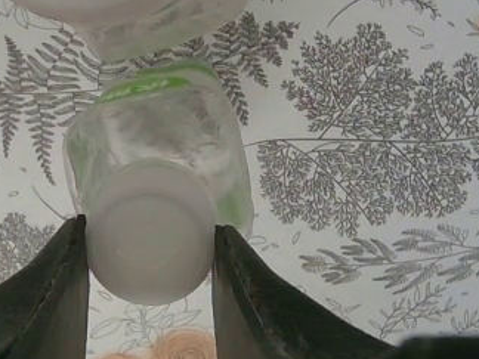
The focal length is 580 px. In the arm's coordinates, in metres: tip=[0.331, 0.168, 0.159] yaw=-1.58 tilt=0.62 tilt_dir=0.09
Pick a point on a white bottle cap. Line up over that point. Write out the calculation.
White bottle cap: at (148, 259)
Going straight down, the gripper lands at: (154, 234)
Offset right in the image ≈ -0.001 m
Offset up in the image ≈ -0.004 m
Image right, in the arm's axes = (cos(yaw), sin(yaw)) = (cos(-1.58), sin(-1.58)) = (-0.009, -1.000)
Image up, in the arm's axes = (-sin(yaw), cos(yaw)) = (1.000, -0.009)
Move = offset right * image right + offset up * image up = -0.001 * (-0.009, -1.000) + (-0.004) * (1.000, -0.009) = (-0.004, 0.001) m
New position = tip + move = (0.331, 0.168) + (-0.004, 0.001) = (0.327, 0.169) m
Distance to move = sqrt((-0.004)^2 + 0.001^2) = 0.004 m
Lined up already (within 0.02 m)? 0.004 < 0.02, so yes
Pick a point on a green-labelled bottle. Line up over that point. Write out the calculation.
Green-labelled bottle: at (160, 145)
Going straight down, the gripper lands at: (154, 234)
Offset right in the image ≈ -0.001 m
Offset up in the image ≈ 0.015 m
Image right, in the arm's axes = (cos(yaw), sin(yaw)) = (cos(-1.58), sin(-1.58)) = (-0.009, -1.000)
Image up, in the arm's axes = (-sin(yaw), cos(yaw)) = (1.000, -0.009)
Move = offset right * image right + offset up * image up = -0.001 * (-0.009, -1.000) + 0.015 * (1.000, -0.009) = (0.015, 0.001) m
New position = tip + move = (0.331, 0.168) + (0.015, 0.001) = (0.346, 0.169) m
Distance to move = sqrt(0.015^2 + 0.001^2) = 0.015 m
Lined up already (within 0.02 m)? 0.015 < 0.02, so yes
